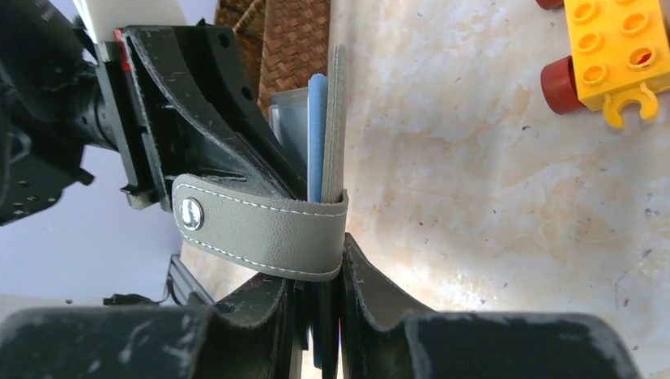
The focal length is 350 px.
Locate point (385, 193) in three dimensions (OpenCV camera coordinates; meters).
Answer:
(0.041, 0.003, 0.287)

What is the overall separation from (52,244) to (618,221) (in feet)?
2.77

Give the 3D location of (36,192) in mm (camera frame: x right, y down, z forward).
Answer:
(-212, 2, 245)

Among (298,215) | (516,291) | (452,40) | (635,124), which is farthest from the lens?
(452,40)

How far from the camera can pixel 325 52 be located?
0.39 metres

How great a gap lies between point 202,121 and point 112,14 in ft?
0.24

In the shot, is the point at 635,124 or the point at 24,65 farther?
the point at 24,65

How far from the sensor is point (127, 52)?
167mm

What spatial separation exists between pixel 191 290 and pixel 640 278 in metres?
0.65

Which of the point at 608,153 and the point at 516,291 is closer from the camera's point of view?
the point at 608,153

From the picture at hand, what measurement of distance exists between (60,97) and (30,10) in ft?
0.16

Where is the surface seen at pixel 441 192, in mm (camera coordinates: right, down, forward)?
(74, 2, 243)

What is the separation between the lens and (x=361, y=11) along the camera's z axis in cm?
35.5

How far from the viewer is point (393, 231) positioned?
27.2 centimetres

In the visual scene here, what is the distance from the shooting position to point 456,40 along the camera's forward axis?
0.830ft

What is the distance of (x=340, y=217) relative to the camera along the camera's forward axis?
9.4cm

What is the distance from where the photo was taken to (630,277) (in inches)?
6.09

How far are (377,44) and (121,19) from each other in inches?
8.54

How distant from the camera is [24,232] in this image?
25.02 inches

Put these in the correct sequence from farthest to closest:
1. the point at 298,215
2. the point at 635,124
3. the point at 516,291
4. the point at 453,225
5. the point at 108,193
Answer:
the point at 108,193 → the point at 453,225 → the point at 516,291 → the point at 635,124 → the point at 298,215

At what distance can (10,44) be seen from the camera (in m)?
0.19

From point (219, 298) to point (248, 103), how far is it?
16.55 inches
